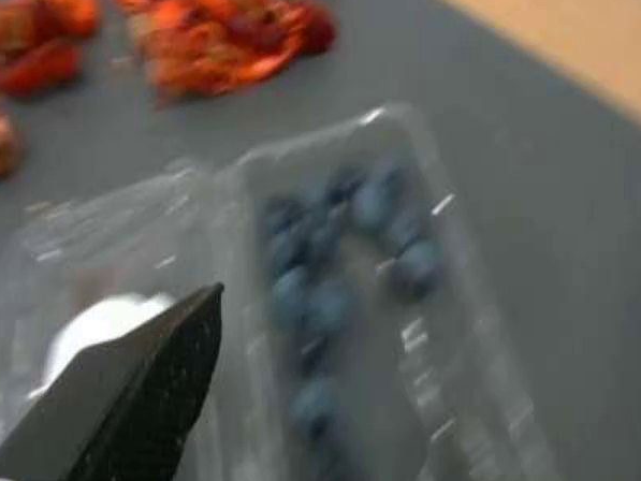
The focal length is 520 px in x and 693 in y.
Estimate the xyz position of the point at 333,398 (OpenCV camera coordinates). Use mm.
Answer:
(6, 52, 228)

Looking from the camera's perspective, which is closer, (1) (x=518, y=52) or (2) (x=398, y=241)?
(2) (x=398, y=241)

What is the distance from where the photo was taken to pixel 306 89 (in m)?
0.35

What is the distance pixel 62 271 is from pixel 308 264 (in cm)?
12.3

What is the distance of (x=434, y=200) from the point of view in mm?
303

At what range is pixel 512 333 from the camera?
0.26 meters

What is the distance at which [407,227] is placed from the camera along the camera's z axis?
260 millimetres

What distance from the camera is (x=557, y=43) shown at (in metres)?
0.38

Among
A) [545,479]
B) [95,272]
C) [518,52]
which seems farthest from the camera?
[518,52]

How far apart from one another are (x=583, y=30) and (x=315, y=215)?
26.6 cm

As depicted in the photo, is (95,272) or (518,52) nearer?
(95,272)

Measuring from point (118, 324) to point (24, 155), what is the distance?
13.3 centimetres

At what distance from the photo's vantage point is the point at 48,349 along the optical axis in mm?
259

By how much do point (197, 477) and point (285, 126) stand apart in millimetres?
170

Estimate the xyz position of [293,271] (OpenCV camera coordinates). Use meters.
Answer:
(-0.012, 0.011, 0.254)

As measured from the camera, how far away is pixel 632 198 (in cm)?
30.4

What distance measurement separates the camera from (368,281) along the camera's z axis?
0.27m

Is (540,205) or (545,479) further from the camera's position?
(540,205)

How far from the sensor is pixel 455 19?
15.51 inches

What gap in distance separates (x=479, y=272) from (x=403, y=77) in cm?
12.9

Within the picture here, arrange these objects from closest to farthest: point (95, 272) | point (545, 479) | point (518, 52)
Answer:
point (545, 479)
point (95, 272)
point (518, 52)

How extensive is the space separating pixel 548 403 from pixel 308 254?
13.1 centimetres

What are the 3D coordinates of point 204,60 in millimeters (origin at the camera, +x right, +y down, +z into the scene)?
(-67, -80, 328)
